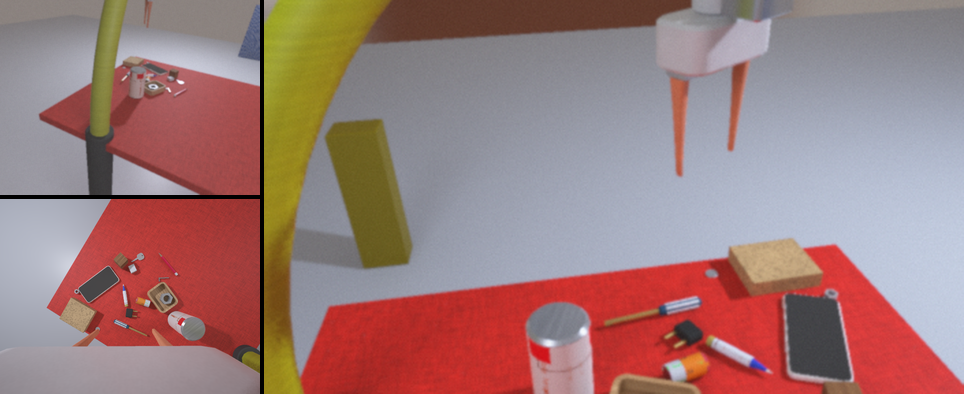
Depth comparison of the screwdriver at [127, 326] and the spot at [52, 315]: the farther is the spot at [52, 315].
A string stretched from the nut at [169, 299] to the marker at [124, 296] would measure 16 centimeters.
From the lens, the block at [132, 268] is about 40 centimeters away.
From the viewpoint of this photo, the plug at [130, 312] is 40 centimeters away.
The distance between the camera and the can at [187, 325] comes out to 29 centimeters.
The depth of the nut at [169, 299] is 39 centimeters.
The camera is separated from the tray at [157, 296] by 41 centimeters.
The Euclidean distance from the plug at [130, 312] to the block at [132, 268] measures 17 centimeters.
